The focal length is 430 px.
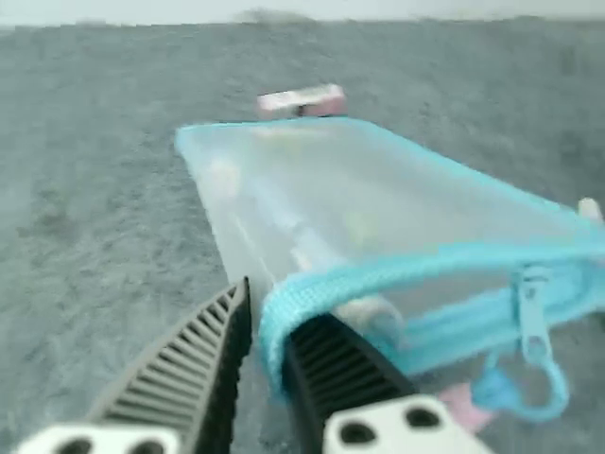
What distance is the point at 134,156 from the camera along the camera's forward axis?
259 millimetres

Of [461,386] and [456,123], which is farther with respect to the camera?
[456,123]

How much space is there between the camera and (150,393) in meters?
0.085

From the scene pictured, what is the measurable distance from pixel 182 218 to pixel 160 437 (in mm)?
173

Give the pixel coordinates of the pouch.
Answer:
(378,218)

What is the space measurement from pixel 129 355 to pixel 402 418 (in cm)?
15.2

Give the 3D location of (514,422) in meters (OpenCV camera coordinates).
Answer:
(0.096, 0.086, 0.189)

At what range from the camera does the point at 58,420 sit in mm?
176

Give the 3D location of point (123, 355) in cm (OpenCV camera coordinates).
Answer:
(-7.7, 5.7, 19.3)

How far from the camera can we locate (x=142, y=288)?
0.211m

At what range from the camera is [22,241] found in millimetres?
220

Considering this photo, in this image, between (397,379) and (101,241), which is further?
(101,241)

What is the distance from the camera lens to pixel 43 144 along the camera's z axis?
10.17 inches

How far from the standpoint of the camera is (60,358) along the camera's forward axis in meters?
0.190

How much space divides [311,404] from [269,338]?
0.026m

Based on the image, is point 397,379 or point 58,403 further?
point 58,403

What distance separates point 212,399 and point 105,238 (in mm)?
165

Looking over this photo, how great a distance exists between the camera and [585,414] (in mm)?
193
